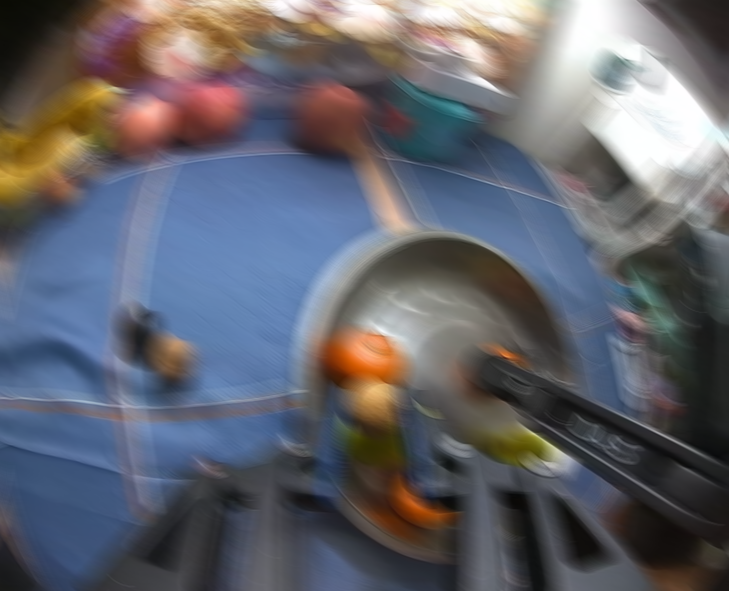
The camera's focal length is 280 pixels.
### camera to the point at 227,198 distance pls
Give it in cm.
19.0 centimetres

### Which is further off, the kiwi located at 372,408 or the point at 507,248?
the point at 507,248

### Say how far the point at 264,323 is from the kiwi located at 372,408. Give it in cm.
9.4 centimetres

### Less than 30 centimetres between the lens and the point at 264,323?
yes

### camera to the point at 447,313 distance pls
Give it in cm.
21.6 centimetres

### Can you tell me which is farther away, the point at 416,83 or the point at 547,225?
the point at 547,225

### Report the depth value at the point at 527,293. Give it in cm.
22.2 centimetres

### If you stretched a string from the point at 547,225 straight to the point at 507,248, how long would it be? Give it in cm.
14.6 centimetres

